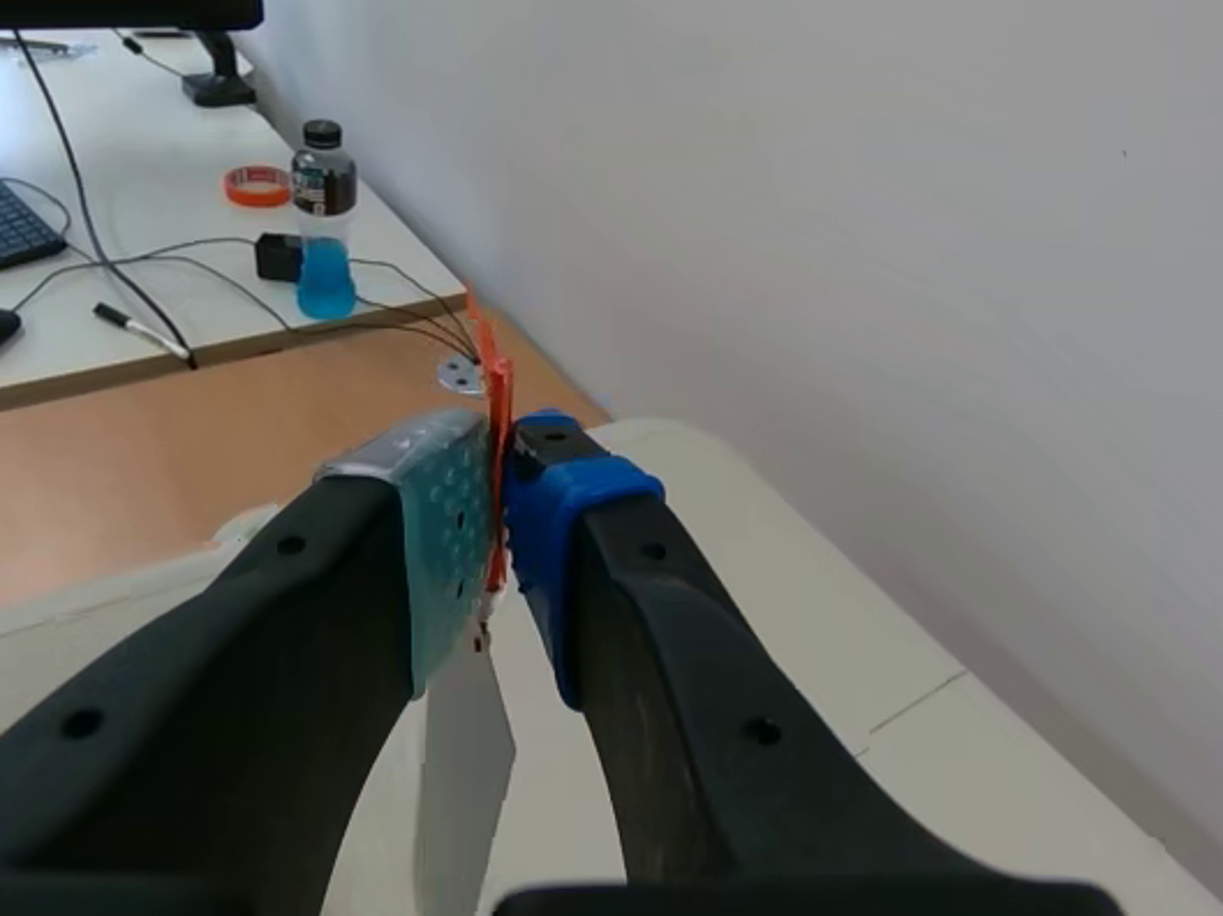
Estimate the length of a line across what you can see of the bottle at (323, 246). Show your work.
Physical size ≈ 22.7 cm
Endpoints: (323, 121), (323, 318)
Apparent size = 318 − 121 = 197 px
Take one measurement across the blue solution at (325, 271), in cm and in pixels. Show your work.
Physical size ≈ 9.1 cm
Endpoints: (325, 239), (325, 318)
Apparent size = 318 − 239 = 79 px
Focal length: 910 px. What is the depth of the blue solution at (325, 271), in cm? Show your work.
Depth = focal length × physical size ÷ apparent size = 910 × 9.1 ÷ 79 = 104.8 cm
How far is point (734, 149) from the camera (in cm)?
74.7
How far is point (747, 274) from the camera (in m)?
0.775
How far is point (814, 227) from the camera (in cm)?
70.1
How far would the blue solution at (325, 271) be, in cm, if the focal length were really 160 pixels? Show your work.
Depth = focal length × physical size ÷ apparent size = 160 × 9.1 ÷ 79 = 18.4 cm
